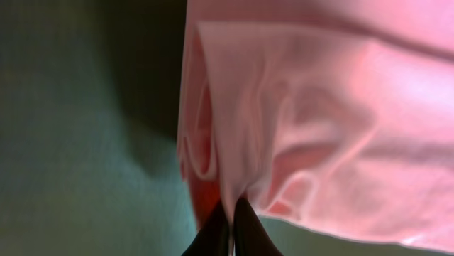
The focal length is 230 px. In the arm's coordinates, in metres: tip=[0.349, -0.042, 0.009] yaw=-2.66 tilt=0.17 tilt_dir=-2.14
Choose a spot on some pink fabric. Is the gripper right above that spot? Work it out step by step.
Pink fabric: pixel (316, 128)
Where the gripper would land: (221, 183)
Offset right in the image ≈ 0.043 m
Offset up in the image ≈ 0.028 m
Image right, in the arm's axes = (cos(yaw), sin(yaw)) = (cos(-2.66), sin(-2.66)) = (-0.886, -0.463)
Image up, in the arm's axes = (-sin(yaw), cos(yaw)) = (0.463, -0.886)
Move = offset right × image right + offset up × image up = 0.043 × (-0.886, -0.463) + 0.028 × (0.463, -0.886) = (-0.025, -0.045) m
New position = tip + move = (0.349, -0.042) + (-0.025, -0.045) = (0.324, -0.087) m
Length of the move = √((-0.025)² + (-0.045)²) = 0.051 m
Lined up (within 0.02 m)? 0.051 ≥ 0.02, so no
